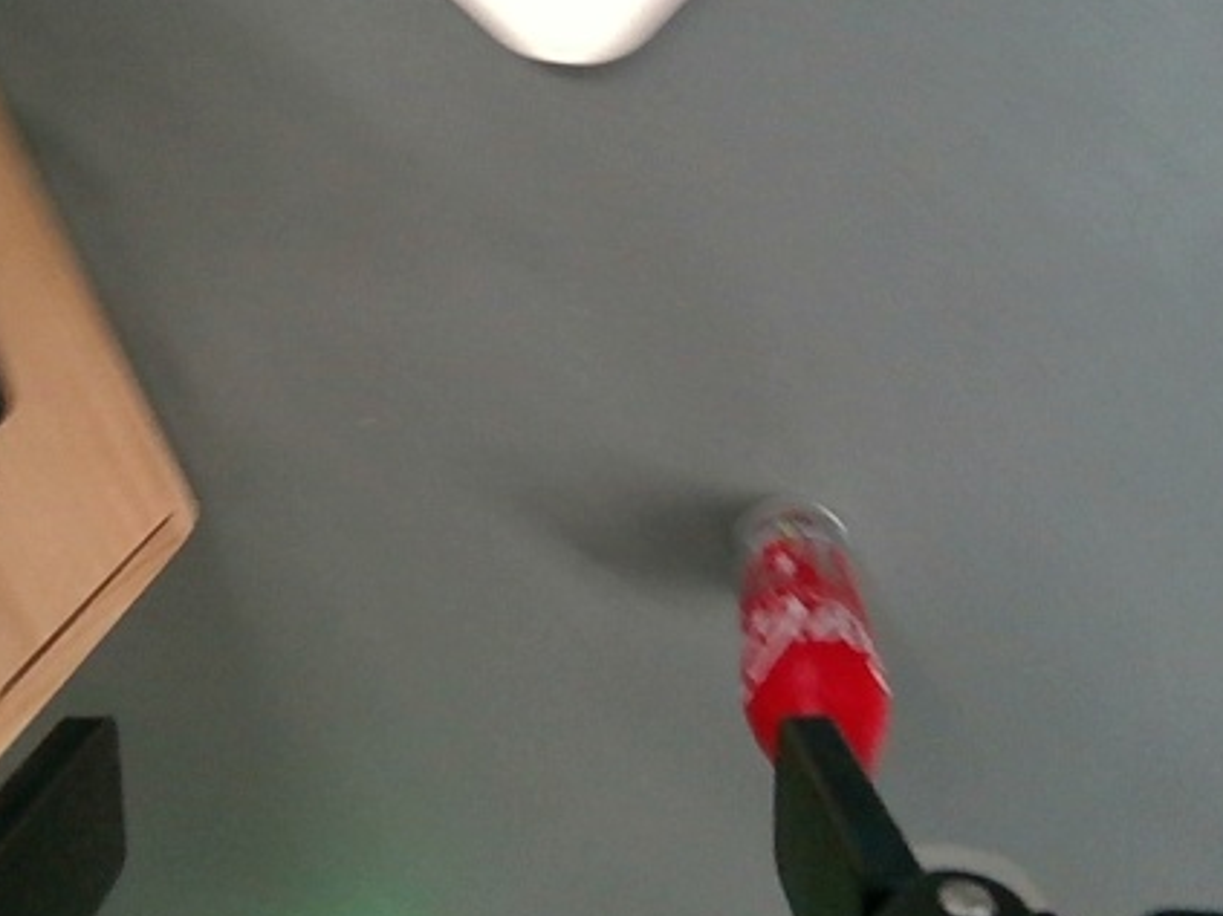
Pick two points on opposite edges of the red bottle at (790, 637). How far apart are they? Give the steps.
Physical size ≈ 4.7 cm
Opposite edges: (744, 637), (871, 637)
Size in the image = 871 − 744 = 127 px
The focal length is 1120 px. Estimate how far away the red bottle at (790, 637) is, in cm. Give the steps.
Distance from the camera = focal length × physical size ÷ size in the image = 1120 × 4.7 ÷ 127 = 41.4 cm
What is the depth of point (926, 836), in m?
0.56
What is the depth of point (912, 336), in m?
0.47
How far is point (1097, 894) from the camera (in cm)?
55.3
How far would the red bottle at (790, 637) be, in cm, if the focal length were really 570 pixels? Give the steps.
Distance from the camera = focal length × physical size ÷ size in the image = 570 × 4.7 ÷ 127 = 21.1 cm
